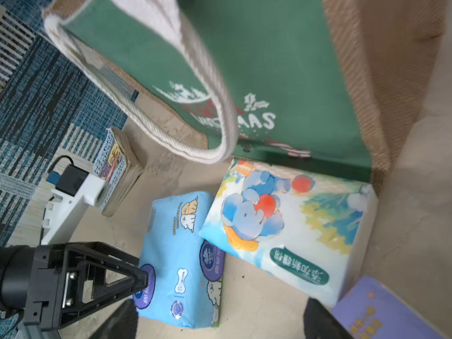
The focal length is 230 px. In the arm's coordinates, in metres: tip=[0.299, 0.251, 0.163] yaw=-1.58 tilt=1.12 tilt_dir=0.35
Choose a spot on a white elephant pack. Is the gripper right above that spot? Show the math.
White elephant pack: at (290, 219)
Going straight down, the gripper lands at: (321, 324)
Gap right in the image ≈ 0.006 m (measured parallel to the ground, though from here the point appears left of the landing spot)
Gap up in the image ≈ 0.068 m
Image right, in the arm's axes = (cos(yaw), sin(yaw)) = (cos(-1.58), sin(-1.58)) = (-0.009, -1.000)
Image up, in the arm's axes = (-sin(yaw), cos(yaw)) = (1.000, -0.009)
Move = gap right × image right + gap up × image up = 0.006 × (-0.009, -1.000) + 0.068 × (1.000, -0.009) = (0.068, -0.007) m
Target = tip + move = (0.299, 0.251) + (0.068, -0.007) = (0.367, 0.244) m
Distance to move = √(0.068² + (-0.007)²) = 0.068 m
Lined up (within 0.02 m)? 0.068 ≥ 0.02, so no
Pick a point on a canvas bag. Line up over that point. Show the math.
Canvas bag: at (301, 69)
Going straight down, the gripper lands at: (321, 324)
Gap right in the image ≈ 0.053 m (measured parallel to the ground, though from here the point appears left of the landing spot)
Gap up in the image ≈ 0.111 m
Image right, in the arm's axes = (cos(yaw), sin(yaw)) = (cos(-1.58), sin(-1.58)) = (-0.009, -1.000)
Image up, in the arm's axes = (-sin(yaw), cos(yaw)) = (1.000, -0.009)
Move = gap right × image right + gap up × image up = 0.053 × (-0.009, -1.000) + 0.111 × (1.000, -0.009) = (0.111, -0.054) m
Target = tip + move = (0.299, 0.251) + (0.111, -0.054) = (0.410, 0.197) m
Distance to move = √(0.111² + (-0.054)²) = 0.123 m
Already lined up (within 0.02 m)? 0.123 ≥ 0.02, so no
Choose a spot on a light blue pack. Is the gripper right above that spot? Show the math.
Light blue pack: at (183, 262)
Going straight down, the gripper lands at: (321, 324)
Gap right in the image ≈ -0.119 m
Gap up in the image ≈ 0.054 m
Image right, in the arm's axes = (cos(yaw), sin(yaw)) = (cos(-1.58), sin(-1.58)) = (-0.009, -1.000)
Image up, in the arm's axes = (-sin(yaw), cos(yaw)) = (1.000, -0.009)
Move = gap right × image right + gap up × image up = -0.119 × (-0.009, -1.000) + 0.054 × (1.000, -0.009) = (0.055, 0.119) m
Target = tip + move = (0.299, 0.251) + (0.055, 0.119) = (0.354, 0.370) m
Distance to move = √(0.055² + 0.119²) = 0.131 m
Lined up (within 0.02 m)? 0.131 ≥ 0.02, so no
